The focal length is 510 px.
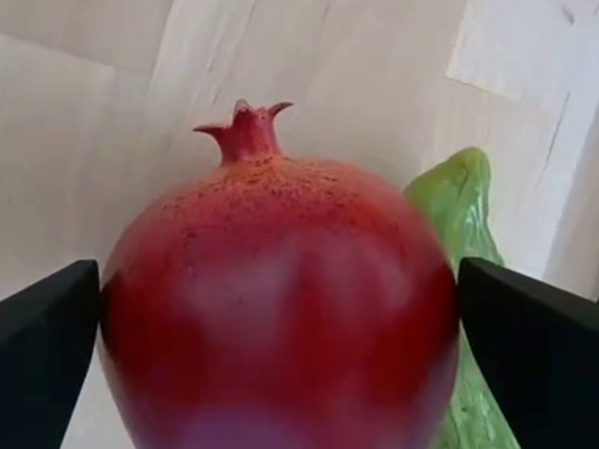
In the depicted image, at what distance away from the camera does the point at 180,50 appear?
0.140 metres

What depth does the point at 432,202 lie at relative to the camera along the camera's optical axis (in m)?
0.154

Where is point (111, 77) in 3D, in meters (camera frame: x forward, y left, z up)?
(0.133, 0.052, 0.041)

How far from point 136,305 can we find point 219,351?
0.018 m

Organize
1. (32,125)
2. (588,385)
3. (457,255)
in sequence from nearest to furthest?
(588,385), (32,125), (457,255)

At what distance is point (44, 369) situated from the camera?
0.266ft

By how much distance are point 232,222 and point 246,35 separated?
3.16 inches

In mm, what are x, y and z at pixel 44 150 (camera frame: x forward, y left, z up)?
(128, 69, 20)

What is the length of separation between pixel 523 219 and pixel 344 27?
10.1 centimetres

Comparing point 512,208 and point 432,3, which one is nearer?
point 432,3

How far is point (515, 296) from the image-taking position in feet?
0.312

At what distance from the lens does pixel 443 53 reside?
0.578 ft

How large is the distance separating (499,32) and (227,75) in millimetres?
100

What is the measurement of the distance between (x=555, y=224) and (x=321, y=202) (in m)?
0.150

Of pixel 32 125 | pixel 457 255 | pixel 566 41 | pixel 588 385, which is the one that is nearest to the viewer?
pixel 588 385

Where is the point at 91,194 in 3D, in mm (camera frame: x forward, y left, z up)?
(136, 59, 8)

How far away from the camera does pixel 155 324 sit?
8.8 cm

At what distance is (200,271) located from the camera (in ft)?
0.283

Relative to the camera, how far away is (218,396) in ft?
0.282

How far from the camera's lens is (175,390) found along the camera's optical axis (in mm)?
87

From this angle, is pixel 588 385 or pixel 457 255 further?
pixel 457 255

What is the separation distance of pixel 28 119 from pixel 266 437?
100mm

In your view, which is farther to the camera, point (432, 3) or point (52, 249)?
point (432, 3)
